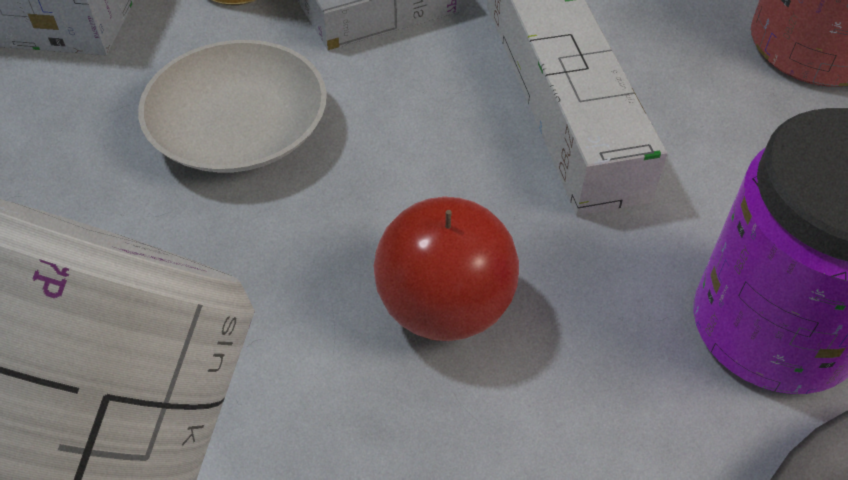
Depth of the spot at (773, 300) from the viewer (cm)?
~37.5 cm
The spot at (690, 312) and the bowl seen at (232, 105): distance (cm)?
~28.7 cm
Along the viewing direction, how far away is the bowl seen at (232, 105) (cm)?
~53.5 cm
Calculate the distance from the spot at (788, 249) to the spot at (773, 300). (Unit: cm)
~3.0 cm
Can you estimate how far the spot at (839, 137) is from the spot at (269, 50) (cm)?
~32.4 cm
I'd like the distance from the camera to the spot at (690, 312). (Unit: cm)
~45.0 cm
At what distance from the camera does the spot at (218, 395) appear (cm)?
~22.1 cm
